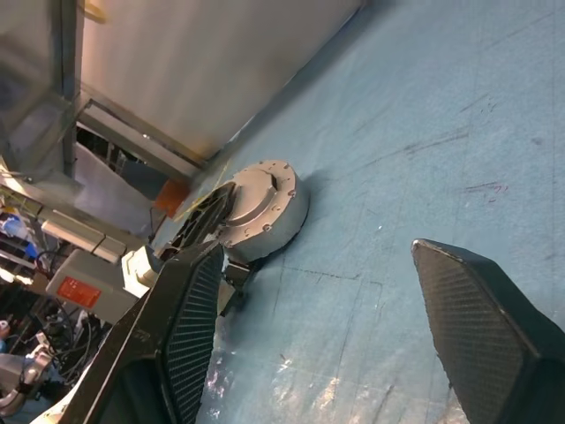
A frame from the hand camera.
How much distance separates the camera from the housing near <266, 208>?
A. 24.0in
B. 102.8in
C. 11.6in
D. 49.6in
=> C
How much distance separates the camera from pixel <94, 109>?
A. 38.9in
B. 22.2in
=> A
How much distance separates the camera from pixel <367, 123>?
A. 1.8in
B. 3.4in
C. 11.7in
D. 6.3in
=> C
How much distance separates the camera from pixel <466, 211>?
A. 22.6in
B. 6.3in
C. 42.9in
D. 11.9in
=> B
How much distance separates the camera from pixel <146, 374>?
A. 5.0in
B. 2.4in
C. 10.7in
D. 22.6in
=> B
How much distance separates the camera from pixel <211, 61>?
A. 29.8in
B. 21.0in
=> A
